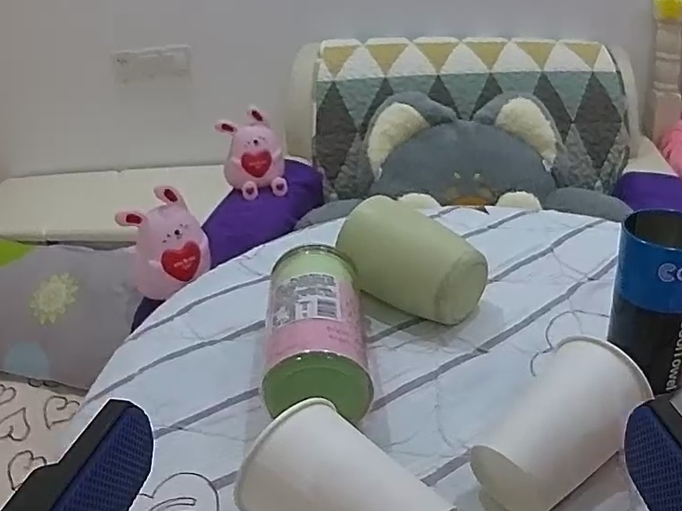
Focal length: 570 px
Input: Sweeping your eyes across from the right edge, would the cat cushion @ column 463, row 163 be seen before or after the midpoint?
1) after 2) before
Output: 2
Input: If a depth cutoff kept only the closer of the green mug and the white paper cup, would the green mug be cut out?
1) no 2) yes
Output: 2
